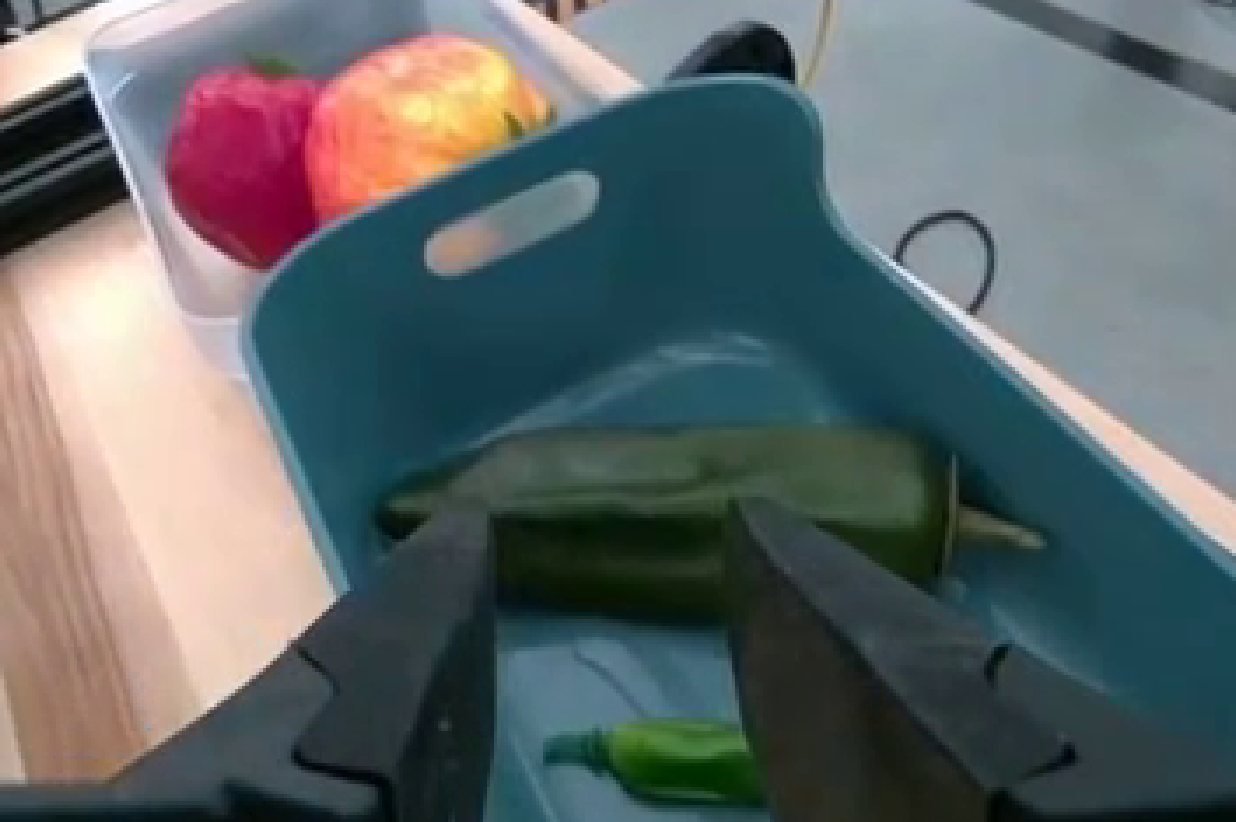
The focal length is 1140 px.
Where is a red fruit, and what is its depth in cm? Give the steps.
Pixel: (236, 166)
Edge pixels: (236, 259), (250, 71)
Apparent size = sqrt((250 - 236)**2 + (259 - 71)**2) = 189 px
Physical size ~ 5.8 cm
Distance = focal length * physical size / apparent size = 1140 * 5.8 / 189 = 35.0 cm
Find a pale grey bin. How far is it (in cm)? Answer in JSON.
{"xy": [285, 22], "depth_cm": 42.0}
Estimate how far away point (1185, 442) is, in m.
1.22
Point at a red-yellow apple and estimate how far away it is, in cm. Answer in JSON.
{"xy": [414, 110], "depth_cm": 30.1}
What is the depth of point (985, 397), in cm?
24.3
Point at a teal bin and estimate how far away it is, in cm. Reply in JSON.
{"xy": [1122, 596], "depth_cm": 21.9}
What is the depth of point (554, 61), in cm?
33.2
